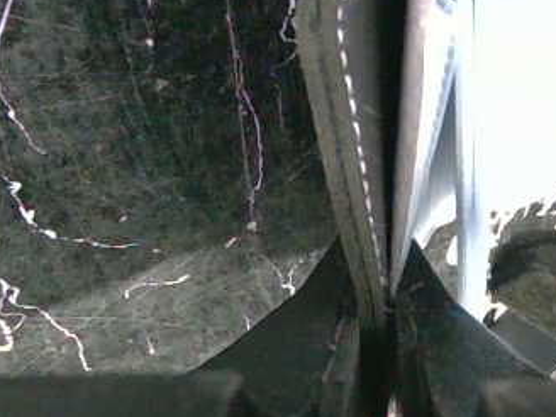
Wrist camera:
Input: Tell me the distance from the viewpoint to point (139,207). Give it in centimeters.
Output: Point (139,207) sits about 14.1cm away.
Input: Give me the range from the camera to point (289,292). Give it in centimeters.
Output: Close to 17.4cm.
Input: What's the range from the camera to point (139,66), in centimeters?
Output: Roughly 12.4cm from the viewpoint.
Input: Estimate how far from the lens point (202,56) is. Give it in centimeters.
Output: The camera is 12.7cm from point (202,56).
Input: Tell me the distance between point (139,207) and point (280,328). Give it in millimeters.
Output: Roughly 54mm.
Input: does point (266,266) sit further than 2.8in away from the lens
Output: yes
